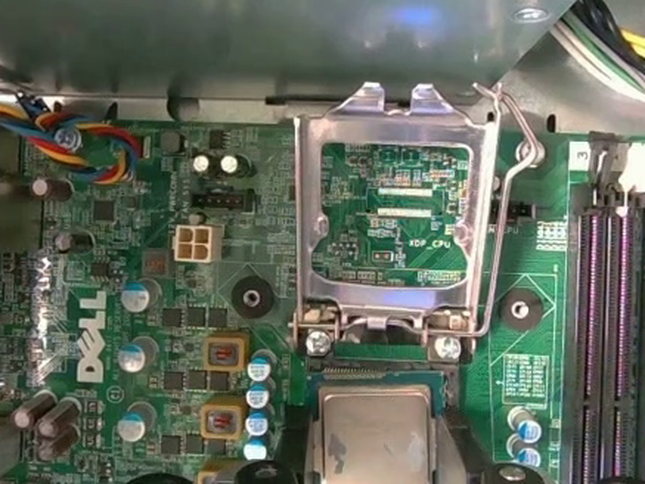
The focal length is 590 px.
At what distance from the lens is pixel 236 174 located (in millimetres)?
161

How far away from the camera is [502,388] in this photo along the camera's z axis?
0.539 feet

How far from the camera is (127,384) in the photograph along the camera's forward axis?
0.562 feet

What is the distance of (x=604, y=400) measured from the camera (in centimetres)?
15.7

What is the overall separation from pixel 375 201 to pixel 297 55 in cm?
5.3

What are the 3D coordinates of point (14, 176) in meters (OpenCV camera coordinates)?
(-0.086, -0.018, 0.162)

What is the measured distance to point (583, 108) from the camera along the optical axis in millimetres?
167

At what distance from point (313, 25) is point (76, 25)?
4.7 cm

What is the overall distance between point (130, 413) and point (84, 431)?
0.73 inches

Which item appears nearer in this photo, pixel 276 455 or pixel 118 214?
pixel 276 455

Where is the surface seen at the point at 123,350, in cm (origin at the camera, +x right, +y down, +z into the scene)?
(-5.5, 3.0, 16.5)

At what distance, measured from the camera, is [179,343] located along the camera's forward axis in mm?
170

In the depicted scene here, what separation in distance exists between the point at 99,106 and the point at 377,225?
0.090 m

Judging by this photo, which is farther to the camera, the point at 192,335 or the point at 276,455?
the point at 192,335

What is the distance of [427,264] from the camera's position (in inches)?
6.46

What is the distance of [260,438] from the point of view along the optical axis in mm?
167

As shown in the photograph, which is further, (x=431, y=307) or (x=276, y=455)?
(x=431, y=307)

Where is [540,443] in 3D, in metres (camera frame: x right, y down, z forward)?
(0.061, 0.056, 0.164)

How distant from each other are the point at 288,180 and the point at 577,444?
10.6cm

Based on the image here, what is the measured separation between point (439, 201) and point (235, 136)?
0.061 metres

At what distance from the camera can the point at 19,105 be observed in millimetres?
156
